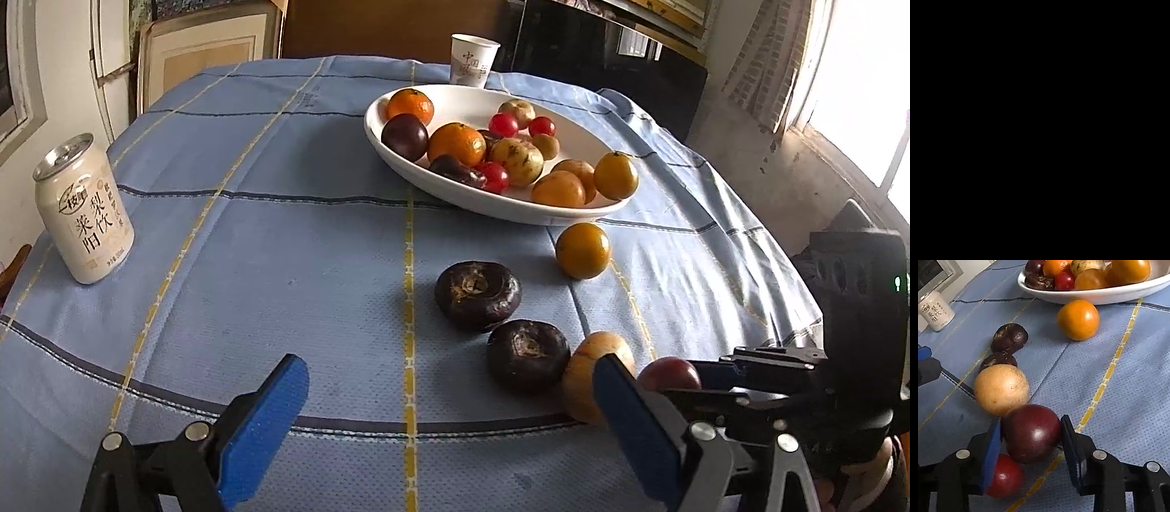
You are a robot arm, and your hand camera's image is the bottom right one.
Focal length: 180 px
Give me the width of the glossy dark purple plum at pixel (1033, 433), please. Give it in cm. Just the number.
3.6
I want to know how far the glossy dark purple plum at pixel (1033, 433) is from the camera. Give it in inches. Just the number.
4.0
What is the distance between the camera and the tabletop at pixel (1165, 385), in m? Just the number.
0.110
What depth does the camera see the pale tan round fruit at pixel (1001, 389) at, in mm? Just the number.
138
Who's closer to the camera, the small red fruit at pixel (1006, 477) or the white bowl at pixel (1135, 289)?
small red fruit
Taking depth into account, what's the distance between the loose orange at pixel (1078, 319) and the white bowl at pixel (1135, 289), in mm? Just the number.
64
